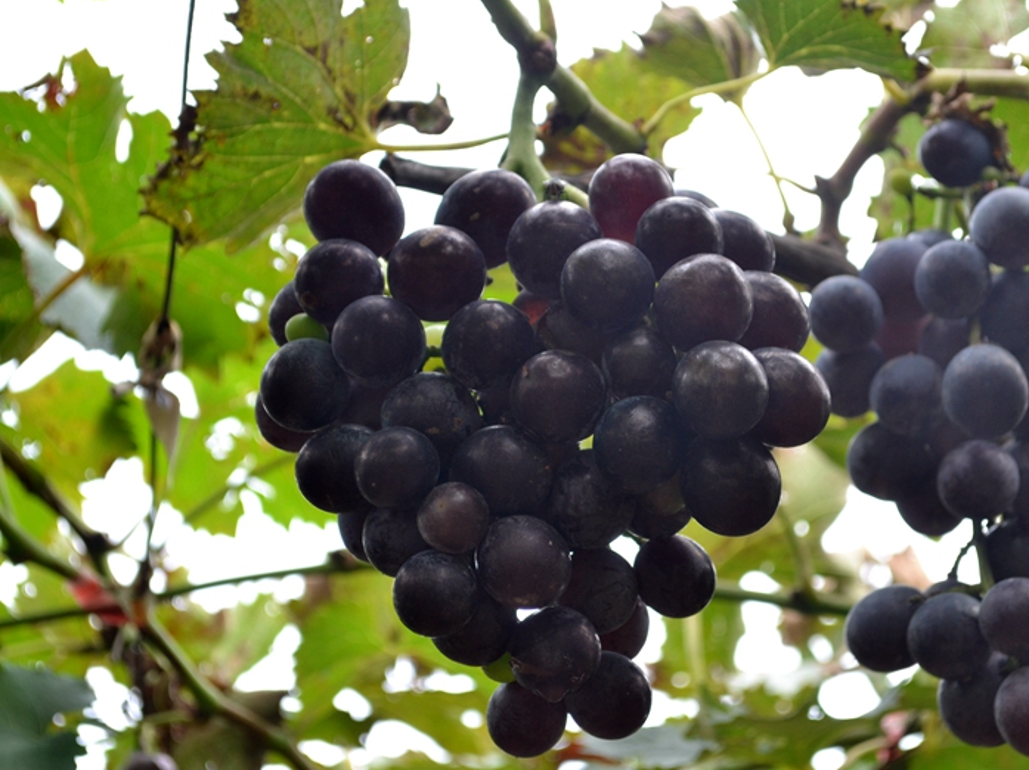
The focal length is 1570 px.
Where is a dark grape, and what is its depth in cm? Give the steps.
Location: (355, 205)
Opposite edges: (307, 185), (402, 227)
Span in the image = sqrt((402 - 307)^2 + (227 - 185)^2) = 104 px
Actual span: about 2.4 cm
Depth = focal length * actual span / span in the image = 1570 * 2.4 / 104 = 36.2 cm
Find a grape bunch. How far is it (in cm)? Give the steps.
Location: (979, 440)
Opposite edges: (957, 126), (983, 745)
Span in the image = sqrt((983 - 957)^2 + (745 - 126)^2) = 620 px
Actual span: about 16.4 cm
Depth = focal length * actual span / span in the image = 1570 * 16.4 / 620 = 41.5 cm
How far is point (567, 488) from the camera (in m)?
0.336
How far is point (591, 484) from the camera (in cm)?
33.5
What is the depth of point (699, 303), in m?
0.332
